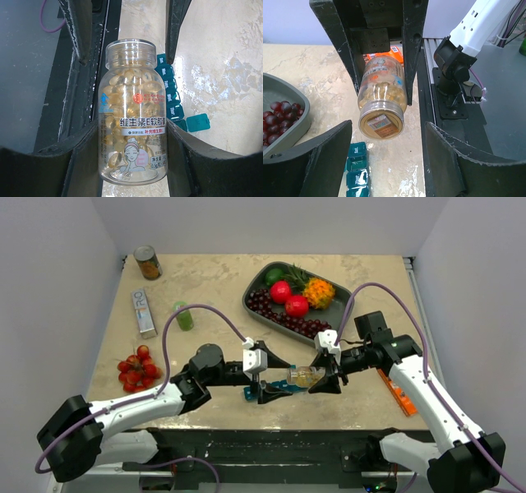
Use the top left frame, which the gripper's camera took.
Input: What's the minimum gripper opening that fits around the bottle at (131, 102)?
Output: Somewhere near 4.6cm.
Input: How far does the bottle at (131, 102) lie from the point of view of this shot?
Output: Roughly 10.1cm.
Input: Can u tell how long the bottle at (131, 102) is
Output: About 9.4cm.
